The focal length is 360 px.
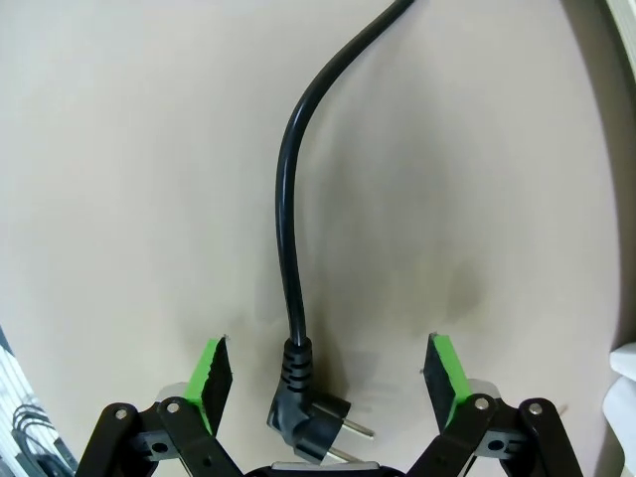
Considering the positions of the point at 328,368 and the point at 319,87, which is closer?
the point at 319,87

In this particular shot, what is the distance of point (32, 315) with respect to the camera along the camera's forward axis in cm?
17.9

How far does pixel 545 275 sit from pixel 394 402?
103 millimetres

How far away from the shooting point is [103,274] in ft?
0.555

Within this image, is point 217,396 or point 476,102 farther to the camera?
point 476,102

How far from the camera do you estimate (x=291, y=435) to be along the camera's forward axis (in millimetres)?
153

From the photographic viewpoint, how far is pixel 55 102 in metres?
0.151

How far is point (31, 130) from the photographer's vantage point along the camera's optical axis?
0.154m

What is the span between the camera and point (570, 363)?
0.167 m

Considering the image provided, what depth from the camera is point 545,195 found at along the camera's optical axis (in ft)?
0.489

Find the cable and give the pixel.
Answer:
(289, 199)

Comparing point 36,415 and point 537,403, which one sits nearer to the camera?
point 537,403

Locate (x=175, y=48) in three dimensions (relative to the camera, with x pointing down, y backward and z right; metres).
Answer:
(-0.095, -0.144, -0.069)

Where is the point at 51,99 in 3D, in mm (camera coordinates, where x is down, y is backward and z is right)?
(-83, -150, -152)

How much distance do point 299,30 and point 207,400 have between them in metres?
0.153

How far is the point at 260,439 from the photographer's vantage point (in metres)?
0.186

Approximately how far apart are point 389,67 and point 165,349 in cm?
17.9

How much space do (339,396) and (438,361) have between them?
7.8cm

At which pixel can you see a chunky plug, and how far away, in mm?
[303, 422], 150 mm
